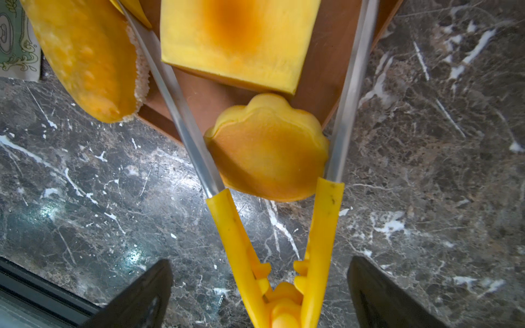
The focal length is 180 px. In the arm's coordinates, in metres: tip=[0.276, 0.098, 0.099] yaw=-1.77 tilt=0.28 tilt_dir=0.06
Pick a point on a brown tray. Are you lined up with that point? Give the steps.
Brown tray: at (210, 97)
Where the gripper would land: (269, 198)
Error right in the picture: about -0.054 m
Error up in the picture: about 0.090 m
Picture right, in the arm's axes = (cos(yaw), sin(yaw)) = (cos(-1.77), sin(-1.77)) = (-0.198, -0.980)
Picture up, in the arm's axes = (-sin(yaw), cos(yaw)) = (0.980, -0.198)
Move = error right * picture right + error up * picture up = -0.054 * (-0.198, -0.980) + 0.090 * (0.980, -0.198) = (0.099, 0.035) m
New position = tip + move = (0.276, 0.098) + (0.099, 0.035) = (0.375, 0.133) m
Length of the move = sqrt(0.099^2 + 0.035^2) = 0.105 m
Lined up (within 0.02 m)? 0.105 >= 0.02, so no
